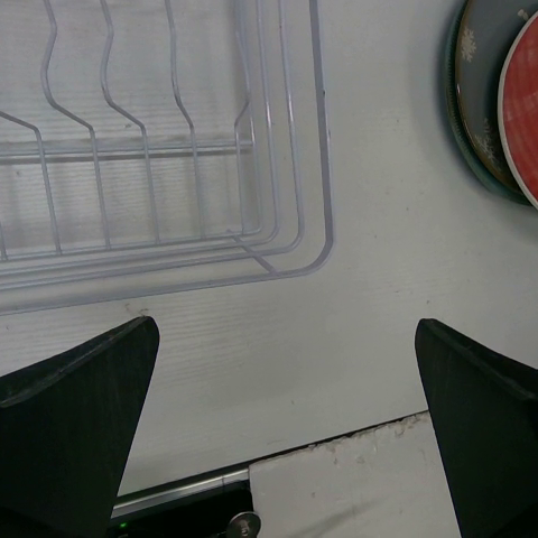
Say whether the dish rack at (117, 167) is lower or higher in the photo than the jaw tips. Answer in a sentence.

The dish rack at (117, 167) is higher in the photo.

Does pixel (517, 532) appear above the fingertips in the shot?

No.

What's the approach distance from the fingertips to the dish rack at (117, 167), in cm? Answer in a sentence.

The dish rack at (117, 167) lies ahead of the gripper tips, along the gripper axis, by 16.1 cm.

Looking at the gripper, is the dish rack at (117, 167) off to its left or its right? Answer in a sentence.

To bring the tool in line with the dish rack at (117, 167), nudge it left.

